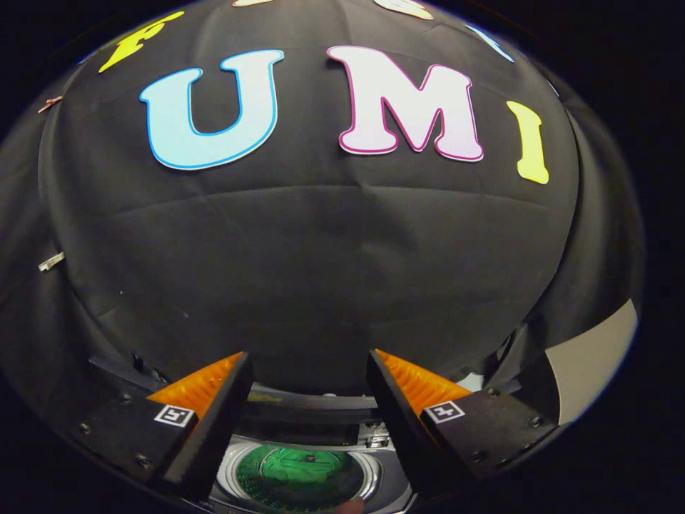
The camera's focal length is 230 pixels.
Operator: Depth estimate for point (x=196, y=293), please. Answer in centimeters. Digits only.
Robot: 52.2
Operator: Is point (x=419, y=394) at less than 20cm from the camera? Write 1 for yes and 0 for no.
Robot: 1
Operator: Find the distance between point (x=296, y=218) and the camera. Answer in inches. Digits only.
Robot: 18.6
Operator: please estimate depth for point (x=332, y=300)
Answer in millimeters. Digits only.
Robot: 583
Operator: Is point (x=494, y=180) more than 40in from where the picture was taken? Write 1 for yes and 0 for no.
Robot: 0
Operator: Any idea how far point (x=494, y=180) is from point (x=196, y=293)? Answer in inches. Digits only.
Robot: 33.5
